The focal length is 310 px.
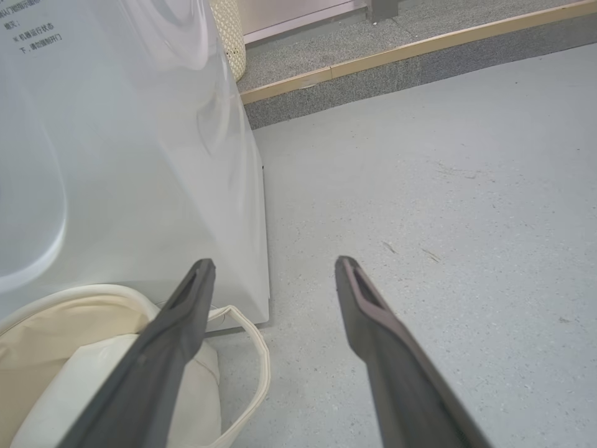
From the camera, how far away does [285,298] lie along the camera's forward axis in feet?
1.75

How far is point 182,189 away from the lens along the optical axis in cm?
26.9

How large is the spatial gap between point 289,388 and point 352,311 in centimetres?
40.1

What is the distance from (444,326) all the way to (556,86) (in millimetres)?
723

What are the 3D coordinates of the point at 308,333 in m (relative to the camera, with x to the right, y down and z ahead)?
(0.015, 0.173, 0.485)

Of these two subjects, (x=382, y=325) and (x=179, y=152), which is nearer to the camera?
(x=382, y=325)

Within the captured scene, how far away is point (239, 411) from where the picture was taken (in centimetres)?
42.2

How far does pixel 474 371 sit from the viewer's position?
16.26 inches

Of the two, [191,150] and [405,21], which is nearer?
[191,150]

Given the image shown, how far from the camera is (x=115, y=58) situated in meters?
0.19

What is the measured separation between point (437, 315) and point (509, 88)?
0.68 meters

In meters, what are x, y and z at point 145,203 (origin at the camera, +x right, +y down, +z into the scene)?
(-0.142, -0.019, 0.274)

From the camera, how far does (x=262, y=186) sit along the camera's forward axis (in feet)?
2.32

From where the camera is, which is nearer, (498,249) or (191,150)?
(191,150)

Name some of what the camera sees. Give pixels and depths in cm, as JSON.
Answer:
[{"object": "washer", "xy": [138, 155], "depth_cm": 23.8}]

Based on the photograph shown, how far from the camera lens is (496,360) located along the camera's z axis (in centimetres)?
41.8

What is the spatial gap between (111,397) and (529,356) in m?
0.51

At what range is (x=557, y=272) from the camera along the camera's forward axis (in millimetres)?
481
